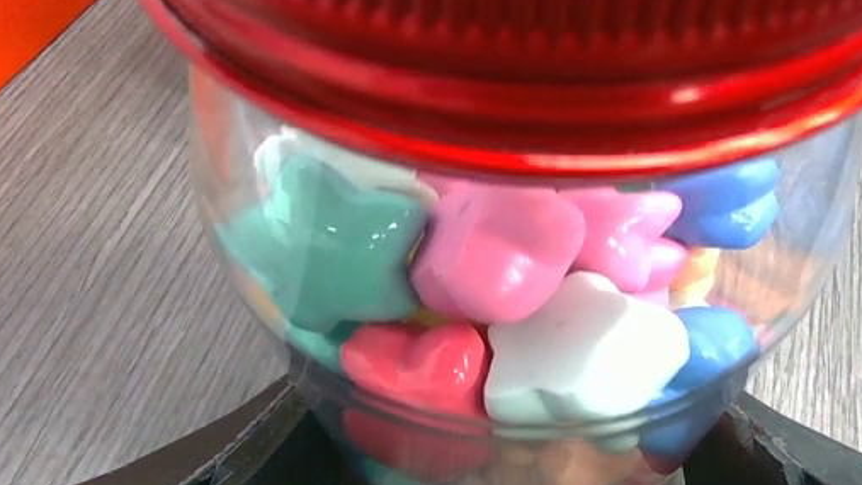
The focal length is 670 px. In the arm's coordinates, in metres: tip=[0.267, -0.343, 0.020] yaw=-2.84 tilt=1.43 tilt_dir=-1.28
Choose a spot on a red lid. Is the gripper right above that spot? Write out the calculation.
Red lid: at (516, 28)
Spot straight below the gripper: (514, 391)
Error right in the image ≈ -0.002 m
Error up in the image ≈ -0.024 m (as if seen from straight overhead; perspective puts the point's pixel above the landing spot)
Image right, in the arm's axes = (cos(yaw), sin(yaw)) = (cos(-2.84), sin(-2.84)) = (-0.955, -0.297)
Image up, in the arm's axes = (-sin(yaw), cos(yaw)) = (0.297, -0.955)
Move = error right × image right + error up × image up = -0.002 × (-0.955, -0.297) + (-0.024) × (0.297, -0.955) = (-0.005, 0.024) m
Target = tip + move = (0.267, -0.343) + (-0.005, 0.024) = (0.262, -0.319) m
Length of the move = √((-0.005)² + 0.024²) = 0.025 m
Lined up (within 0.02 m)? 0.025 ≥ 0.02, so no
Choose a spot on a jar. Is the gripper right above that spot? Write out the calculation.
Jar: at (526, 147)
Spot straight below the gripper: (514, 391)
Error right in the image ≈ -0.002 m
Error up in the image ≈ -0.027 m (as if seen from straight overhead; perspective puts the point's pixel above the landing spot)
Image right, in the arm's axes = (cos(yaw), sin(yaw)) = (cos(-2.84), sin(-2.84)) = (-0.955, -0.297)
Image up, in the arm's axes = (-sin(yaw), cos(yaw)) = (0.297, -0.955)
Move = error right × image right + error up × image up = -0.002 × (-0.955, -0.297) + (-0.027) × (0.297, -0.955) = (-0.006, 0.026) m
Target = tip + move = (0.267, -0.343) + (-0.006, 0.026) = (0.261, -0.317) m
Length of the move = √((-0.006)² + 0.026²) = 0.027 m
Lined up (within 0.02 m)? 0.027 ≥ 0.02, so no
